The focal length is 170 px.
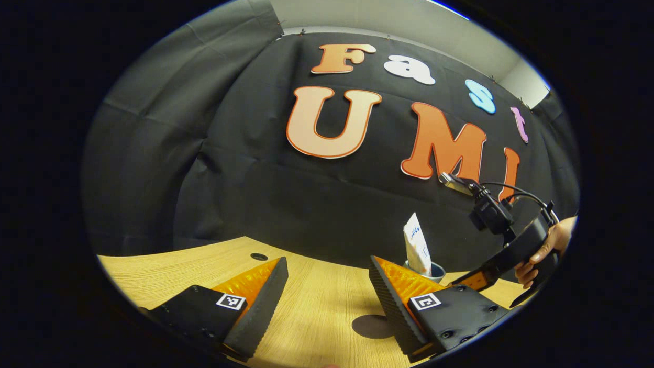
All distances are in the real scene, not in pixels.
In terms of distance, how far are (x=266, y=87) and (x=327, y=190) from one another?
555 mm

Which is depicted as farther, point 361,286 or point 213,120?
point 213,120

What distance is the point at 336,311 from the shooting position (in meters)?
0.26

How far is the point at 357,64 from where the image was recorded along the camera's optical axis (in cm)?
56.4

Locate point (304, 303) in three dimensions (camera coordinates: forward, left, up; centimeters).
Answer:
(27.7, 5.0, -29.8)

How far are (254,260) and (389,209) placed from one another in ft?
1.52

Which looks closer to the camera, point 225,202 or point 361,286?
point 361,286

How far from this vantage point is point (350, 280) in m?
0.44

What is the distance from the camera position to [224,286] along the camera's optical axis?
7.5 centimetres

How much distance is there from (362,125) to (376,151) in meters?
0.11

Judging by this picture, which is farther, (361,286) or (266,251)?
(266,251)

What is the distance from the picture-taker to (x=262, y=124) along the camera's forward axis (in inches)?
22.39

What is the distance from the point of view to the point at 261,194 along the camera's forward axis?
1.871ft

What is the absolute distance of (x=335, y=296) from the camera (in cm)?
33.3

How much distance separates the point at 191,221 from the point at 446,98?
3.942 ft

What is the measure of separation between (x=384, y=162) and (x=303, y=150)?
267mm

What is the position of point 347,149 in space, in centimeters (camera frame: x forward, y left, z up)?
(51.9, -6.5, 12.5)

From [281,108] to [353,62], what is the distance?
1.354ft

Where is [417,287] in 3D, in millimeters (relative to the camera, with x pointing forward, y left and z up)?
(75, -57, -74)

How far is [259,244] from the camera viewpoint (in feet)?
1.83

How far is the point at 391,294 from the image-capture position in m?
0.07
